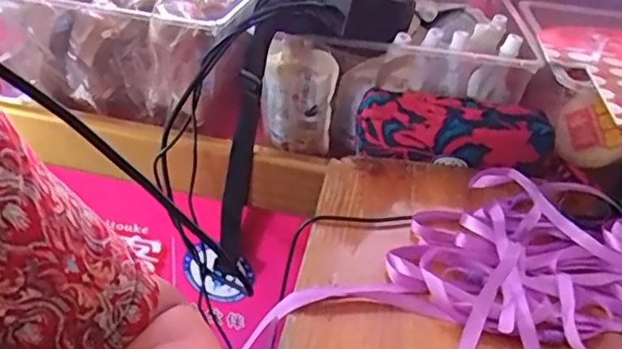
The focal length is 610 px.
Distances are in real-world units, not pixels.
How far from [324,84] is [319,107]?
29 mm

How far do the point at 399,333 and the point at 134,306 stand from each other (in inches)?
7.30

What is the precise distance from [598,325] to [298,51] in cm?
37.3

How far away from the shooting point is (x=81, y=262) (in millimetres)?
270

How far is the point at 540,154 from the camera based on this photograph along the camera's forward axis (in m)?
0.585

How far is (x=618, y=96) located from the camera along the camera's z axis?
52.1 cm

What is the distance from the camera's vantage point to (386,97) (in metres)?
0.580

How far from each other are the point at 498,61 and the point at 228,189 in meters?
0.309

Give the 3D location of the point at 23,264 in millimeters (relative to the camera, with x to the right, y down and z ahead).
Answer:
(-115, 36, 242)

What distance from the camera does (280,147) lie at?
686 mm

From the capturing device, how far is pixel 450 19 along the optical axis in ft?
2.447

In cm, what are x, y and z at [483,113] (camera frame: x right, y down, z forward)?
(16.3, -5.8, 57.6)

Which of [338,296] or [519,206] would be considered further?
[519,206]

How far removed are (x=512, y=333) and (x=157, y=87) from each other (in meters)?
0.470

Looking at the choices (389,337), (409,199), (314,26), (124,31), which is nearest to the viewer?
(389,337)

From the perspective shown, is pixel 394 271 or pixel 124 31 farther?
pixel 124 31

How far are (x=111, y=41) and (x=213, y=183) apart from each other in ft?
0.648

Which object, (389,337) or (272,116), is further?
(272,116)

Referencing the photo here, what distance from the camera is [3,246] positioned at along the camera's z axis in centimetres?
23.5

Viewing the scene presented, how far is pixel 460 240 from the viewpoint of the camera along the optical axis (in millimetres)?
461

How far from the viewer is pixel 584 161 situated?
0.628m

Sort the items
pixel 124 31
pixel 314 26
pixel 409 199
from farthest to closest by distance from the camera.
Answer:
pixel 124 31 > pixel 314 26 > pixel 409 199

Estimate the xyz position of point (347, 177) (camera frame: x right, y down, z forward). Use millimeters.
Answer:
(34, 3, 574)
